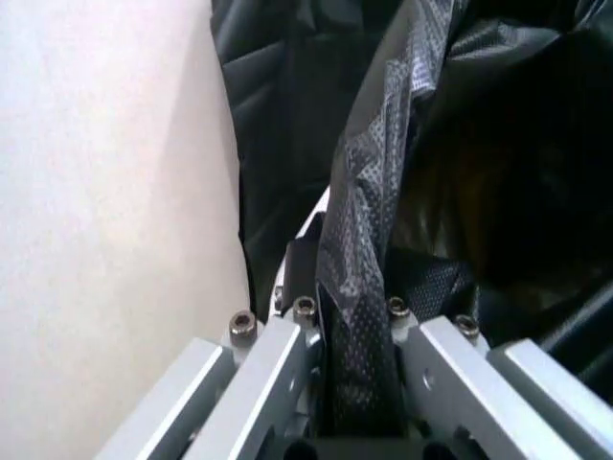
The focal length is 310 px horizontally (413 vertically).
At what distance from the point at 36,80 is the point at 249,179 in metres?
0.17

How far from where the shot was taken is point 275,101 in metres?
0.27

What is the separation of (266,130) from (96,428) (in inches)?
13.50

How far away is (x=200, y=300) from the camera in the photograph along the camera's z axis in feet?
1.21

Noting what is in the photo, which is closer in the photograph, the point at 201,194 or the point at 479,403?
the point at 479,403

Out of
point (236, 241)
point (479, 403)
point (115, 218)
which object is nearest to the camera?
point (479, 403)

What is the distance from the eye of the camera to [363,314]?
8.8cm

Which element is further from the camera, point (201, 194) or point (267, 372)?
point (201, 194)

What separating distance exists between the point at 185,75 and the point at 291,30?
101 mm

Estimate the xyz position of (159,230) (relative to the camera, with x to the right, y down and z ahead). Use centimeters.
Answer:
(-15.0, -0.1, 31.8)

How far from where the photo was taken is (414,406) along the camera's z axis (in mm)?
87

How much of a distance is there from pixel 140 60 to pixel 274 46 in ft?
0.38

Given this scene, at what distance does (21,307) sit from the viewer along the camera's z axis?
29.0cm

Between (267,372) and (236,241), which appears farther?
(236,241)

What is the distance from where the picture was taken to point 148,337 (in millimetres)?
356

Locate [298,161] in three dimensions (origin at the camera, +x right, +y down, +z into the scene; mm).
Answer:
(-6, -53, 310)

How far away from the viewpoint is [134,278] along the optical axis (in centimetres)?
32.4

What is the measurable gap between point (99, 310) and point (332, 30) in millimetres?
316

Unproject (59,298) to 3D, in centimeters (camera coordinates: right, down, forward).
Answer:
(-24.1, 4.9, 30.1)

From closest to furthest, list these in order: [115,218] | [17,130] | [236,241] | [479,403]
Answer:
[479,403]
[17,130]
[115,218]
[236,241]

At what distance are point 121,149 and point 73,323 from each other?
0.15m

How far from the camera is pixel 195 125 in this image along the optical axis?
0.977 ft

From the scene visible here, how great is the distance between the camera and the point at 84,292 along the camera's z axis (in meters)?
0.31
